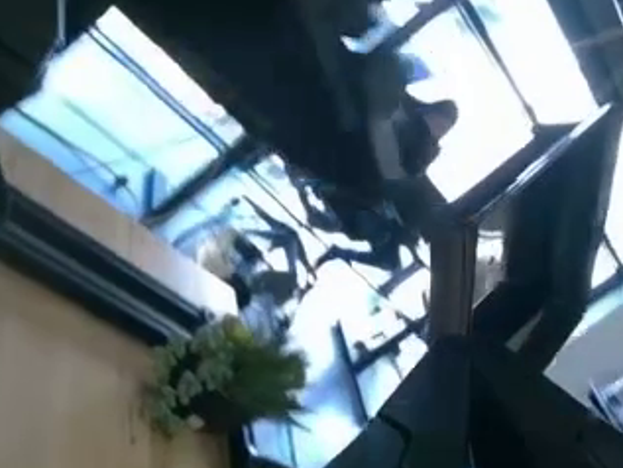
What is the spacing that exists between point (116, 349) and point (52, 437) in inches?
5.10

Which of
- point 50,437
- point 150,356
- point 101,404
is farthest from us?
point 150,356

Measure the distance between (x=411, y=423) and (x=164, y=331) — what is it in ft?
1.94

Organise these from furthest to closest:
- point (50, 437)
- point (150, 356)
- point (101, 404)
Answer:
point (150, 356) > point (101, 404) > point (50, 437)

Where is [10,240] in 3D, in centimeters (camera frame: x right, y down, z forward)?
(-24.0, 0.6, 55.6)

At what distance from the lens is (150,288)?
664 millimetres

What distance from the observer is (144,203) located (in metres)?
2.95

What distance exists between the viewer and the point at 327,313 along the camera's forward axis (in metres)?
3.99

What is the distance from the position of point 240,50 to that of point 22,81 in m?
0.34

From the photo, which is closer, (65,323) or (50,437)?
(50,437)

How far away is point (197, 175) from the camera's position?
312.1 cm

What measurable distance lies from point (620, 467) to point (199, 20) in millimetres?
153

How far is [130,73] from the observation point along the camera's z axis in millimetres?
3274

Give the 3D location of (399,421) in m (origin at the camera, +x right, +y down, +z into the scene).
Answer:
(0.010, 0.021, 0.070)

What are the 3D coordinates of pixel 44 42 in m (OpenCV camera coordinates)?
(-0.176, -0.128, 0.460)

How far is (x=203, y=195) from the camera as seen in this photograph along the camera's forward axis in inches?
119.88

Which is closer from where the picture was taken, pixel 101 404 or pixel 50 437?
pixel 50 437

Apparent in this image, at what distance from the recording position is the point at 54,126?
9.114ft

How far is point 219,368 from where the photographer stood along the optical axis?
0.57 meters

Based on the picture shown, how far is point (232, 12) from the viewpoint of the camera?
0.17 metres

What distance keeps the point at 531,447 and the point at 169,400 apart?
540 millimetres
